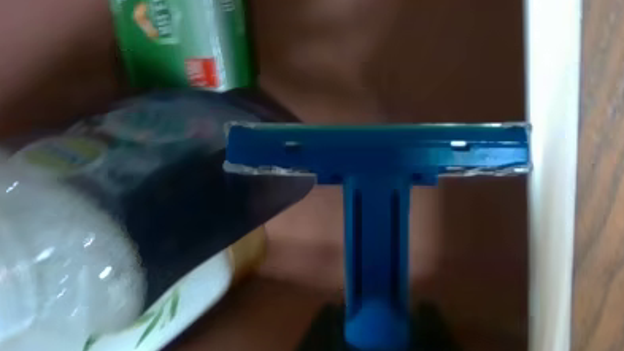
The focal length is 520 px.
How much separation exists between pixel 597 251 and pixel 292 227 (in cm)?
11.9

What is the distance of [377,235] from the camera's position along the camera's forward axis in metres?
0.08

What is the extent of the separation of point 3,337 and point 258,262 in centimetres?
11.6

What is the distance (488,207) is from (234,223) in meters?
0.09

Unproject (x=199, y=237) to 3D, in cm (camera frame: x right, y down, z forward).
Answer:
(-3.2, 1.8, 15.3)

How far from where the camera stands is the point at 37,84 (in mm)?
198

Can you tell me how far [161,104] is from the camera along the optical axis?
18.3 cm

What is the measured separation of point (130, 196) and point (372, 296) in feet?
0.29

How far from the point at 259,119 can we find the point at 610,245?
12.8 cm

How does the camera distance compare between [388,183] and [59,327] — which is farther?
[59,327]

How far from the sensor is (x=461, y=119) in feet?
0.57

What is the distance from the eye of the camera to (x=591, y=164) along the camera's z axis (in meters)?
0.15

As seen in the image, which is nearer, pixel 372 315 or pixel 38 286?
pixel 372 315

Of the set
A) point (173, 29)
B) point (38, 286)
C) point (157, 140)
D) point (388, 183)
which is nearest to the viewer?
point (388, 183)

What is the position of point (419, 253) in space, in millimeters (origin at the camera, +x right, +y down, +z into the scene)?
(42, 30, 197)

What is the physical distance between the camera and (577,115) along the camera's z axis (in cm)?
15.1

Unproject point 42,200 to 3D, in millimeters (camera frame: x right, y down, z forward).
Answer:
(-67, 6, 137)

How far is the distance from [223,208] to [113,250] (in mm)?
36

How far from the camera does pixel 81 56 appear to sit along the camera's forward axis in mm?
209

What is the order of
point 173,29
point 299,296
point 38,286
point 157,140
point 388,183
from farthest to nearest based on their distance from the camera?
point 299,296 → point 173,29 → point 157,140 → point 38,286 → point 388,183

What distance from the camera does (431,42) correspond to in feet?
0.54

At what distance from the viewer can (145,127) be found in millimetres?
167

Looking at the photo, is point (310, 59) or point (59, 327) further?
point (310, 59)
